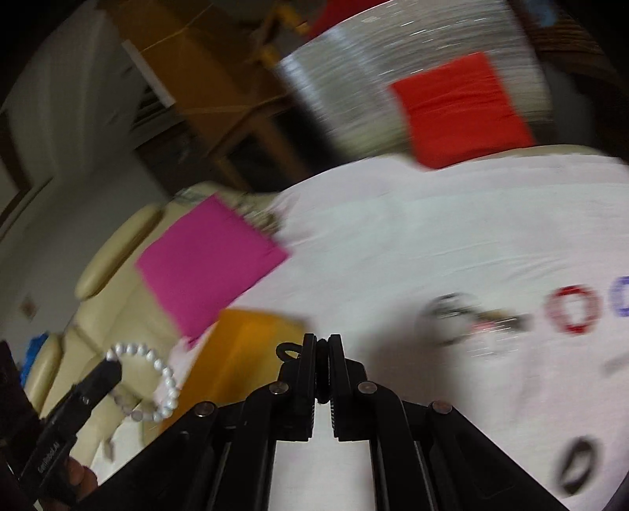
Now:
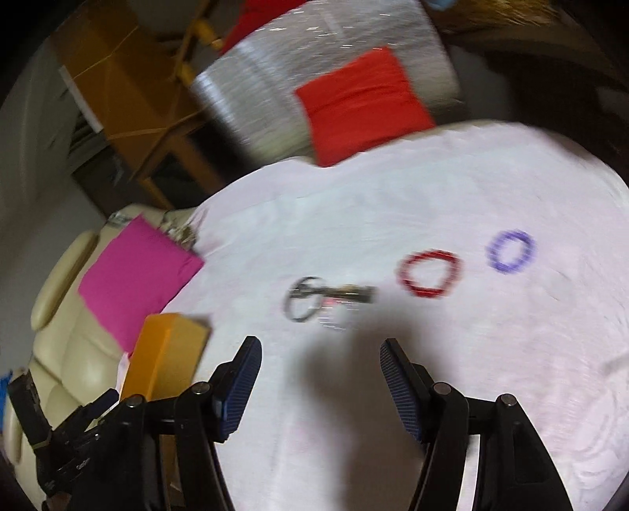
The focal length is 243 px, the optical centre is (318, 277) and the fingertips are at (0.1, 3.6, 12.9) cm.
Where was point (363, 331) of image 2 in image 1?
[529, 362]
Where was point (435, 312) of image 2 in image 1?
[585, 348]
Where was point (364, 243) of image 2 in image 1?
[507, 265]
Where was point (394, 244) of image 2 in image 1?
[540, 271]
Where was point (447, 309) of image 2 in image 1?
[592, 346]
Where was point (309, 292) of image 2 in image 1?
[458, 311]
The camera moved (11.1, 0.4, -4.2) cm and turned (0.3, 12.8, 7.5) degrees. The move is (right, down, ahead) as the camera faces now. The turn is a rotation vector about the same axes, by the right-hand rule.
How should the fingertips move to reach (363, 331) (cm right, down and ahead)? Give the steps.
Match in image 1: (529, 362)
Lens distortion: too large to triangulate
Estimated depth ≈ 23.6 cm
Right of the camera ≈ 4.5 cm
Down from the camera ≈ 5.5 cm
Offset = (right, down, depth) - fingertips = (4.5, 5.5, 23.6) - (0.1, 3.6, 12.9) = (4.4, 1.9, 10.7) cm
If I closed now, would that point be between the fingertips? no
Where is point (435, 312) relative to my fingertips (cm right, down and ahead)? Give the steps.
Match in image 1: (585, 348)
Lens distortion: too large to triangulate
Estimated depth ≈ 20.7 cm
Right of the camera ≈ 10.9 cm
Down from the camera ≈ 3.3 cm
Offset = (right, down, depth) - fingertips = (10.9, 3.3, 20.7) - (0.1, 3.6, 12.9) = (10.8, -0.3, 7.8) cm
If I closed now, would that point be between the fingertips? no
